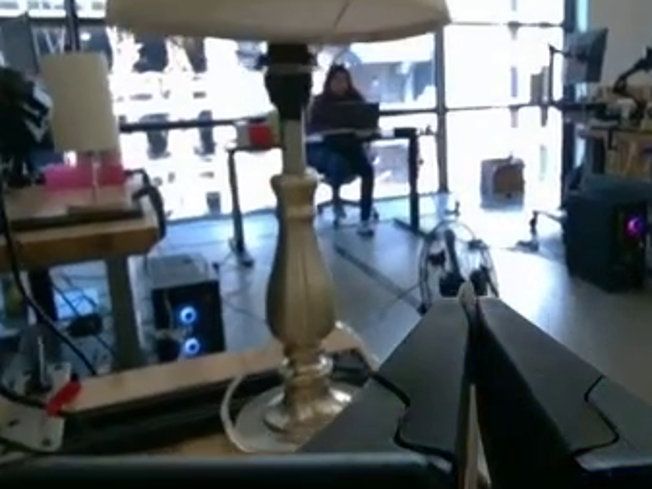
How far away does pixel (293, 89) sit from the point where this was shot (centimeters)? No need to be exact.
49 centimeters.
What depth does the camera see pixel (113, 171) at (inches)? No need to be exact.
83 inches.
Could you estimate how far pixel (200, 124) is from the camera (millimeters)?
4776 millimeters.
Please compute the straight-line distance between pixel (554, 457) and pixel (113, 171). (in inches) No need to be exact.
86 inches.
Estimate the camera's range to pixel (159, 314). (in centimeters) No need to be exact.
222 centimeters.
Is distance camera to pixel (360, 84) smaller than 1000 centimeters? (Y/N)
Y.
